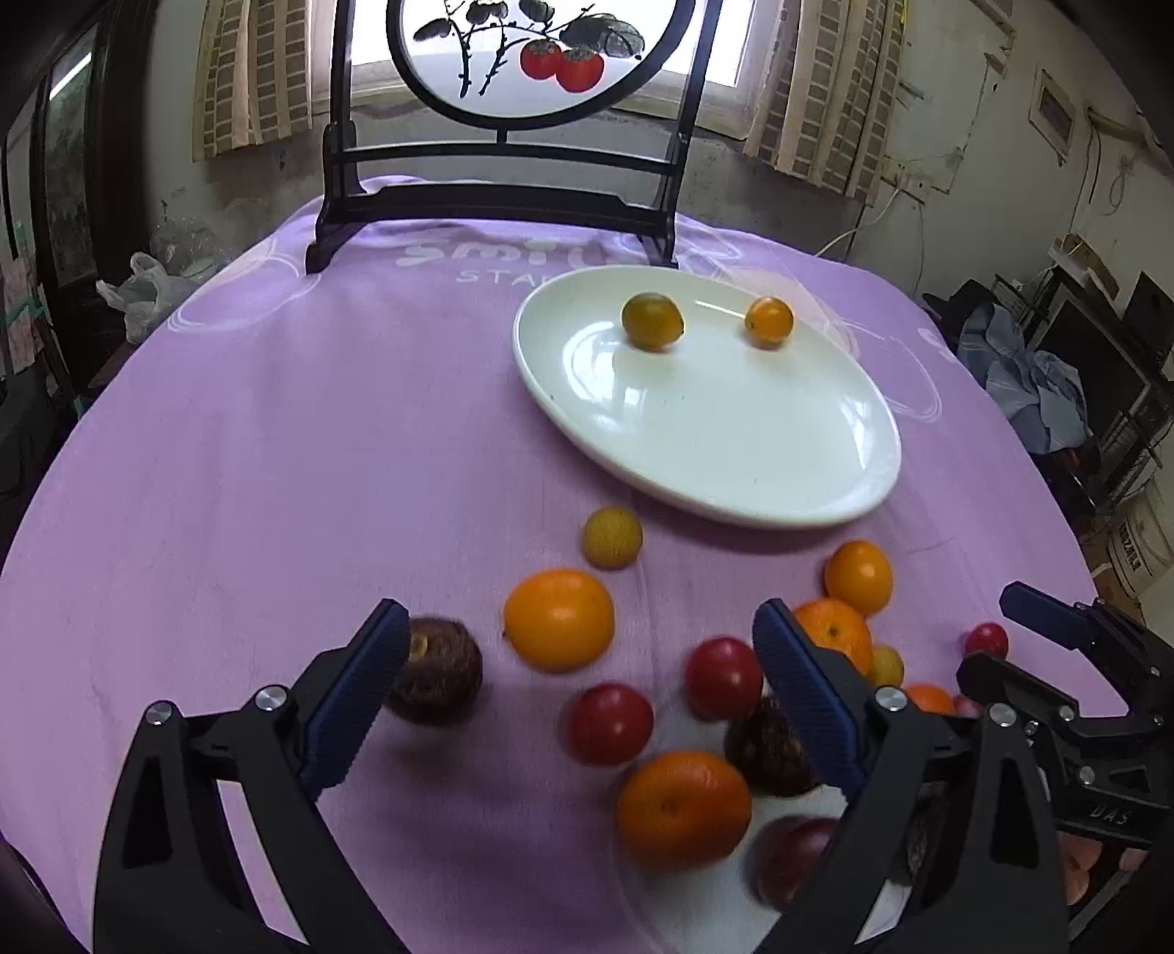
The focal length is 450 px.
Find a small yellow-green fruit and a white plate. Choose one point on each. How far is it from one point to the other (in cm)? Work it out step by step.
Small yellow-green fruit: at (611, 538), depth ≈ 18.1 cm
White plate: at (734, 470), depth ≈ 23.2 cm
Gap across the image ≈ 7.6 cm
Depth gap = 23.2 − 18.1 = 5.1 cm
Total distance = √(gap across the image² + depth gap²) = √(7.6² + 5.1²) = 9.2 cm
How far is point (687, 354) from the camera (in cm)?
30.3
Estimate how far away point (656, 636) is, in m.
0.17
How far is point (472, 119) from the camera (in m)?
0.32
